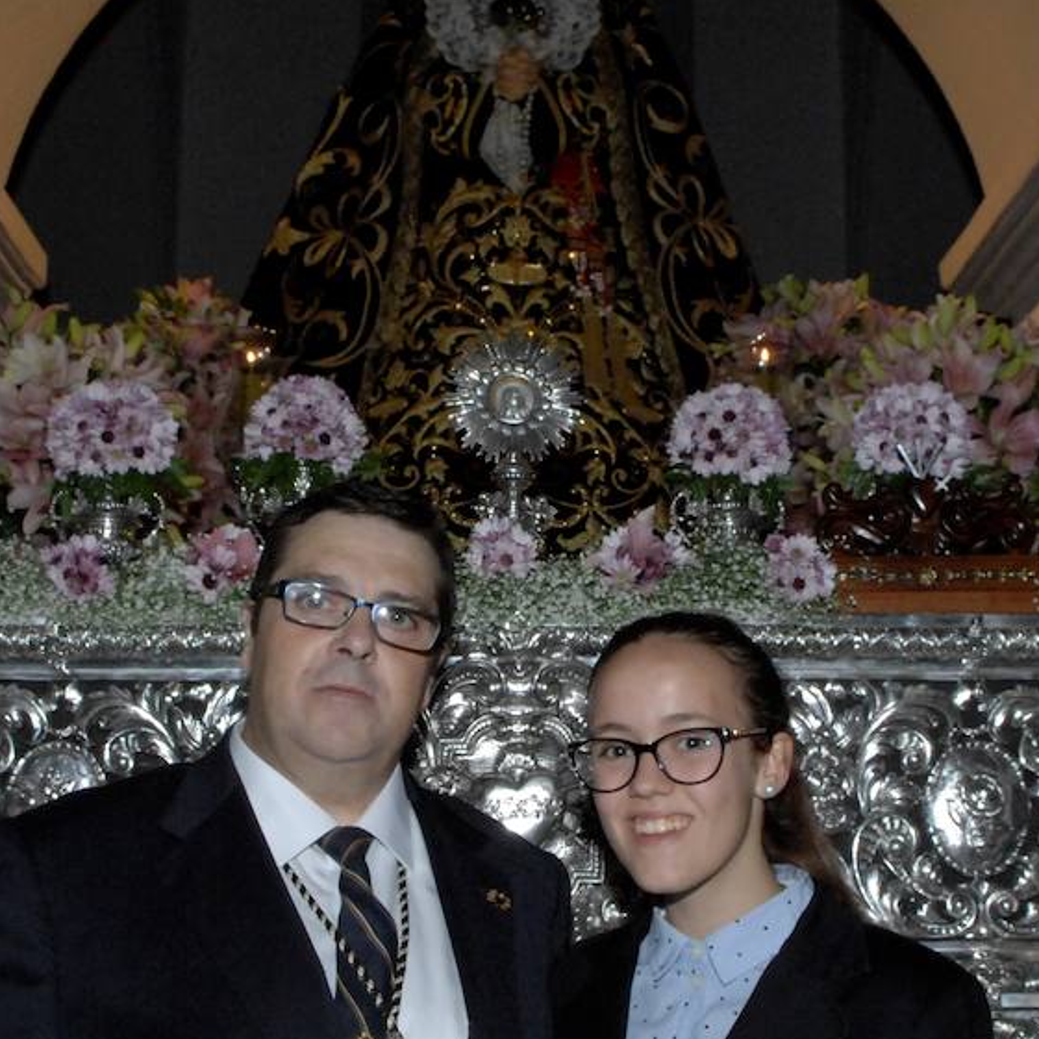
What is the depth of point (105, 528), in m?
3.43
